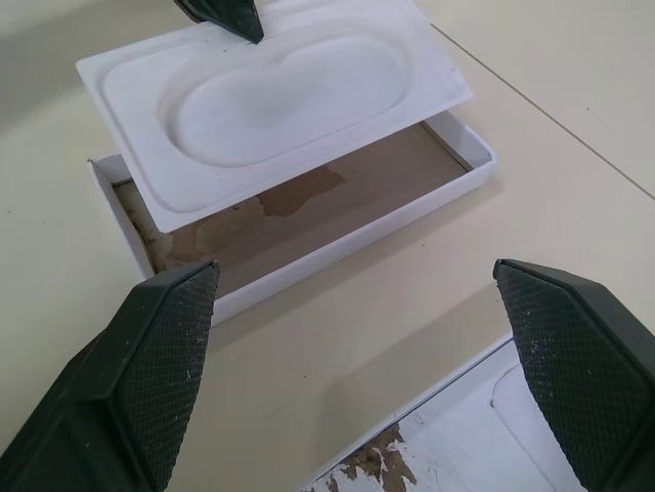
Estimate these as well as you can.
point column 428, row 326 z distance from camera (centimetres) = 18
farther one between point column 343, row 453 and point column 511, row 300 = point column 343, row 453
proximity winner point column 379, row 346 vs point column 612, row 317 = point column 612, row 317
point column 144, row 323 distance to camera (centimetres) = 6
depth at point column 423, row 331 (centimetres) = 18
